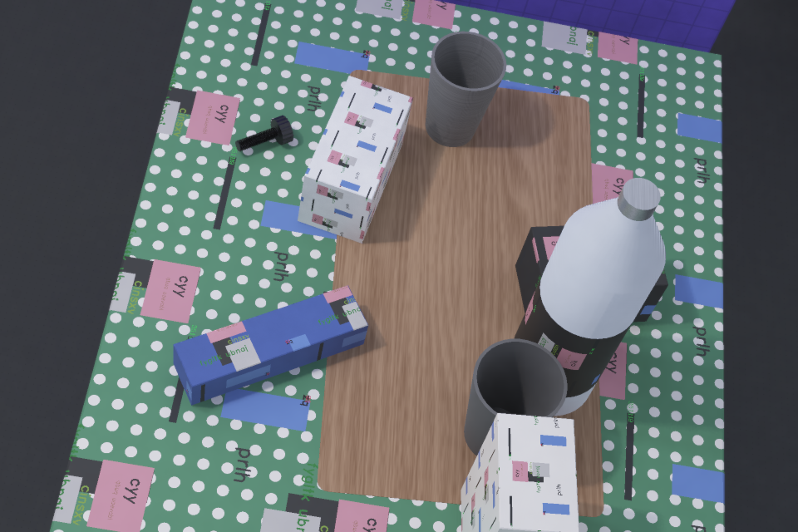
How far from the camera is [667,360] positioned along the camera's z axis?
4.470 feet

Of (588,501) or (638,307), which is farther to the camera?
(588,501)

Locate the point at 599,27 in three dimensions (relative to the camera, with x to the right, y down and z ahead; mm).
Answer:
(242, -287, 1670)

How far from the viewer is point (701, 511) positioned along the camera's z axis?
4.210ft

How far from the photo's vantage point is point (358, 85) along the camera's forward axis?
138.2 cm

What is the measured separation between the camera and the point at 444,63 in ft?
4.668

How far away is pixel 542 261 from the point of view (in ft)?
4.306

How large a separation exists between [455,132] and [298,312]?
0.278 meters

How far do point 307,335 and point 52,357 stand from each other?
838 millimetres

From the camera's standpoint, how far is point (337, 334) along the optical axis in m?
1.279

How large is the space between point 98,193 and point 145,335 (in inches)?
35.67

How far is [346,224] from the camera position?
1362 millimetres

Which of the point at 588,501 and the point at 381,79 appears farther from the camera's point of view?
the point at 381,79

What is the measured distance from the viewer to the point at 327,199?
1337 millimetres

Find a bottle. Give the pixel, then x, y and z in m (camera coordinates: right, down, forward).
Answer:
(596, 285), at (0.159, 0.016, 1.114)

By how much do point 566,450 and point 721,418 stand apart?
287mm

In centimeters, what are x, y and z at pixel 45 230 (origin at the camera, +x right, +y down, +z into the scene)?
(-53.7, -5.4, 210.5)

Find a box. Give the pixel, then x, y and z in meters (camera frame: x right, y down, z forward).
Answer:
[354,159], at (-0.043, -0.103, 1.334)

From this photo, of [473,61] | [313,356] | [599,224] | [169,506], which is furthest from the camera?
[473,61]
